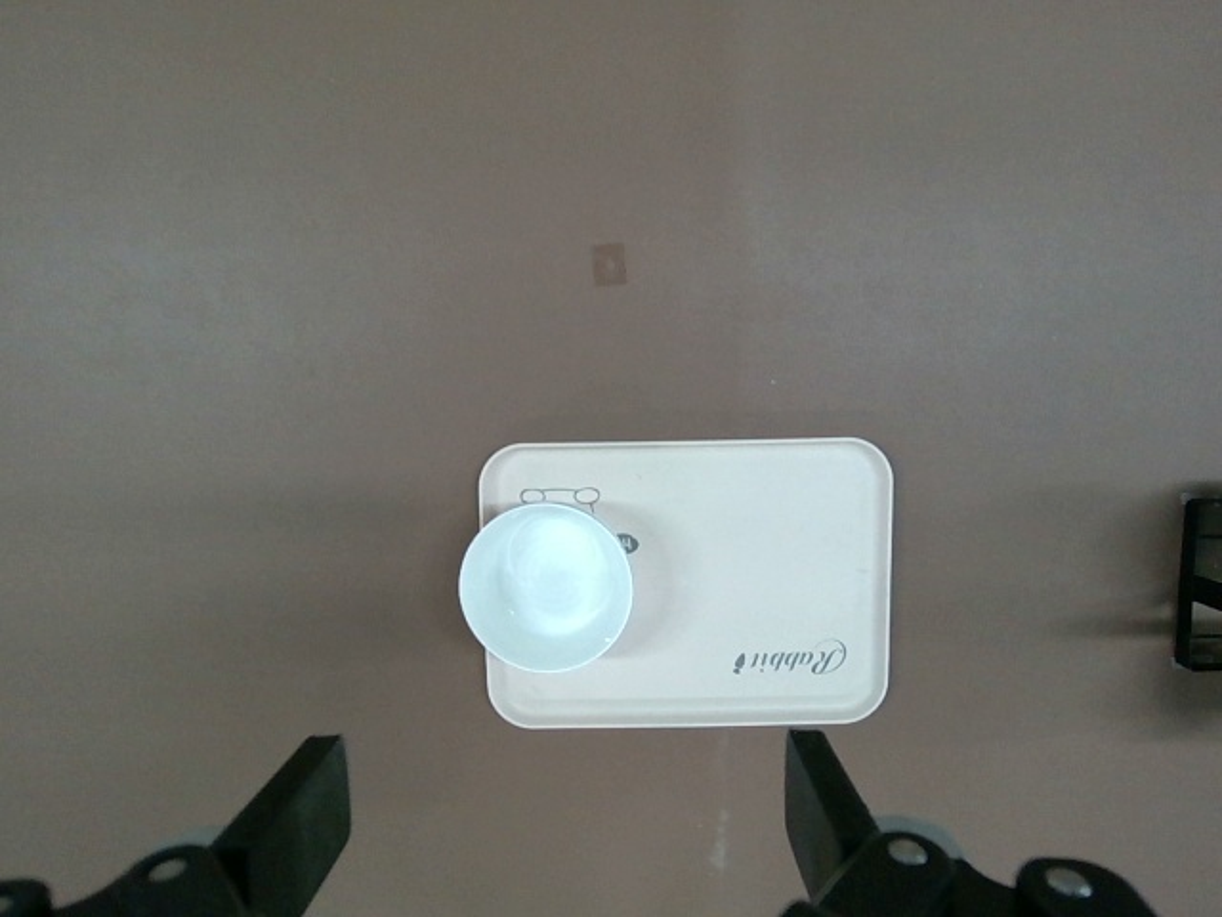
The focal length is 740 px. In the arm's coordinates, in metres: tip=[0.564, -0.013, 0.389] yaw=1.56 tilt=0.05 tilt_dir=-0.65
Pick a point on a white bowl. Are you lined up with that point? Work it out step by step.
White bowl: at (545, 577)
Going straight down, the gripper lands at: (619, 483)
Offset right in the picture ≈ -0.055 m
Offset up in the picture ≈ -0.067 m
Picture right, in the arm's axes = (cos(yaw), sin(yaw)) = (cos(1.56), sin(1.56)) = (0.011, 1.000)
Picture up, in the arm's axes = (-sin(yaw), cos(yaw)) = (-1.000, 0.011)
Move = offset right × picture right + offset up × picture up = -0.055 × (0.011, 1.000) + (-0.067) × (-1.000, 0.011) = (0.066, -0.056) m
Target = tip + move = (0.564, -0.013) + (0.066, -0.056) = (0.630, -0.069) m
Distance to move = √(0.066² + (-0.056)²) = 0.087 m
Lined up (within 0.02 m)? 0.087 ≥ 0.02, so no
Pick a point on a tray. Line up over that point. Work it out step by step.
Tray: at (757, 539)
Going straight down, the gripper lands at: (619, 483)
Offset right in the picture ≈ 0.103 m
Offset up in the picture ≈ -0.044 m
Picture right, in the arm's axes = (cos(yaw), sin(yaw)) = (cos(1.56), sin(1.56)) = (0.011, 1.000)
Picture up, in the arm's axes = (-sin(yaw), cos(yaw)) = (-1.000, 0.011)
Move = offset right × picture right + offset up × picture up = 0.103 × (0.011, 1.000) + (-0.044) × (-1.000, 0.011) = (0.045, 0.103) m
Target = tip + move = (0.564, -0.013) + (0.045, 0.103) = (0.609, 0.090) m
Distance to move = √(0.045² + 0.103²) = 0.112 m
Already lined up (within 0.02 m)? 0.112 ≥ 0.02, so no
